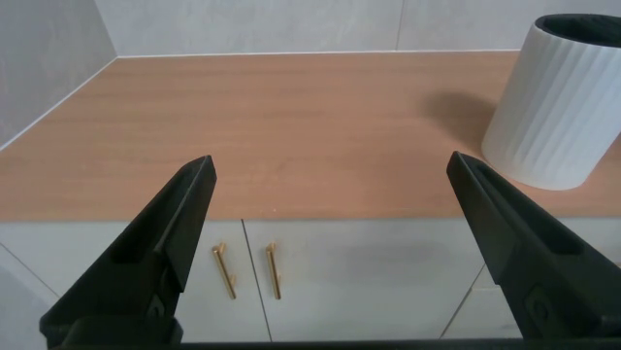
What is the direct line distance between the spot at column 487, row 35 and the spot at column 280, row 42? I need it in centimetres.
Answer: Approximately 56.2 centimetres.
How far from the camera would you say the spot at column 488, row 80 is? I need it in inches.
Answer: Roughly 28.7 inches from the viewpoint.
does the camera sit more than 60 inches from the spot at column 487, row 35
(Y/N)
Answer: N
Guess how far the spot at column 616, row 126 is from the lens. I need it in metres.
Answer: About 0.389 metres from the camera.
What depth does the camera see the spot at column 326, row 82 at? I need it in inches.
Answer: 28.6 inches, roughly.
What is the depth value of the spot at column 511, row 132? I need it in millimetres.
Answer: Maybe 442 millimetres.
